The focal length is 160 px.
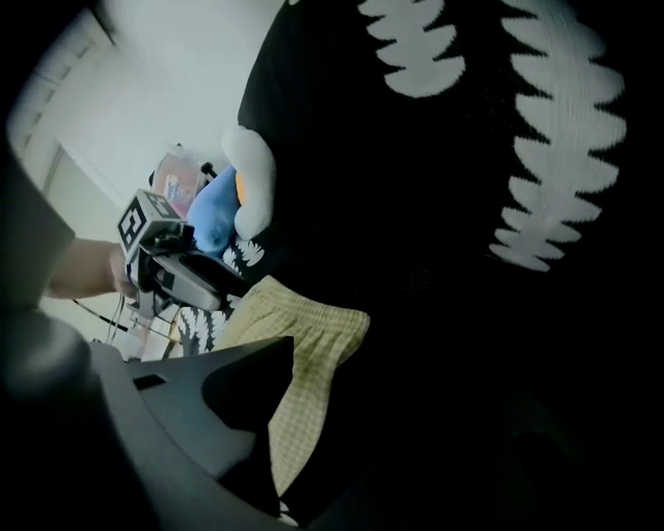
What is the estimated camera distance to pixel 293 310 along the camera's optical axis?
0.445 feet

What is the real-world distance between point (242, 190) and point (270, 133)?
187mm

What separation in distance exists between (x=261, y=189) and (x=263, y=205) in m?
0.03

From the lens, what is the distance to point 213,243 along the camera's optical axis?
11.79 inches

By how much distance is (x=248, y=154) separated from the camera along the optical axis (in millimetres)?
246

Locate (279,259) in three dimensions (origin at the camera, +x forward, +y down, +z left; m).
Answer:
(0.244, -0.004, 0.083)

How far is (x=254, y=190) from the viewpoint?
288 millimetres

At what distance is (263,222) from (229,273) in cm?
13.7

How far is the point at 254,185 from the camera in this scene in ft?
0.92

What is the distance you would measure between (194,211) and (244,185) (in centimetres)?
17.8

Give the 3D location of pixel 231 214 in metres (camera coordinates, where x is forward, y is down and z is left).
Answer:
(0.381, -0.132, 0.274)

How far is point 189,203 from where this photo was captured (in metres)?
0.80

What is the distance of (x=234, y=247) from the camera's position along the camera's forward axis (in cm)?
36.8

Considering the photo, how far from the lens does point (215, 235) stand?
0.994 ft

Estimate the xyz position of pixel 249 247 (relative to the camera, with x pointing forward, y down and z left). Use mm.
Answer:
(320, -32, 179)

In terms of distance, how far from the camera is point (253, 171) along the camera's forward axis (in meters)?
0.26
